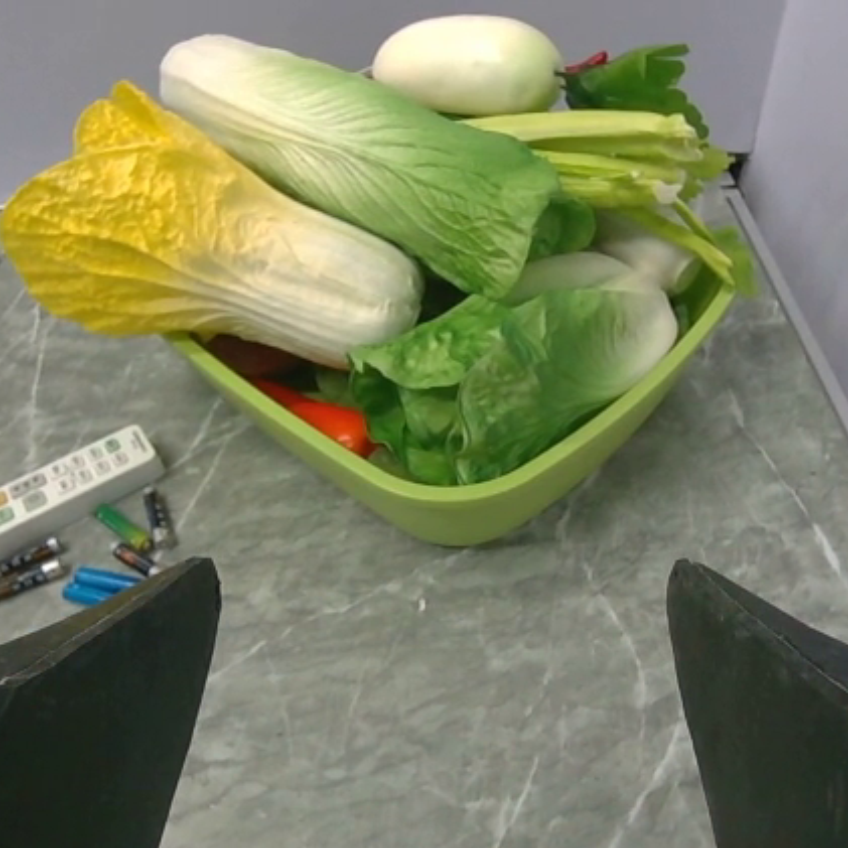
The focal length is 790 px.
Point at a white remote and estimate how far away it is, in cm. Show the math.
Position in the image: (11, 518)
Edge pixels: (11, 482), (39, 540)
Apparent size = √((39 − 11)² + (540 − 482)²) = 64 px
True size ≈ 3.9 cm
Depth = focal length × true size / apparent size = 790 × 3.9 / 64 = 48.1 cm
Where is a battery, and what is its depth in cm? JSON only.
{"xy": [51, 548], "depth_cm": 44.9}
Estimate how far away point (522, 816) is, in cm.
35.2
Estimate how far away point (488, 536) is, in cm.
42.0
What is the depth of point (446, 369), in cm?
36.1
